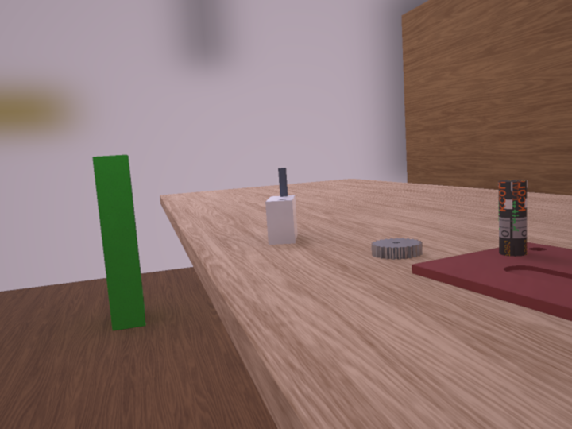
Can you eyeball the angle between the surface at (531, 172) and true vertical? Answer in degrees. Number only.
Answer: 0
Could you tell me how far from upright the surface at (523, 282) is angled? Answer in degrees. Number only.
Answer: 90
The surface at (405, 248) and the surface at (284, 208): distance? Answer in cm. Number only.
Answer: 16.7
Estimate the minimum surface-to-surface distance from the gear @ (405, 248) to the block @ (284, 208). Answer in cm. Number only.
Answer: 11.2
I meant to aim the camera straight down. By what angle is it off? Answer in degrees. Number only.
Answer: 83
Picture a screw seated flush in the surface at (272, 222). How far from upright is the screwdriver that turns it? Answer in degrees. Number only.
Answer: 90
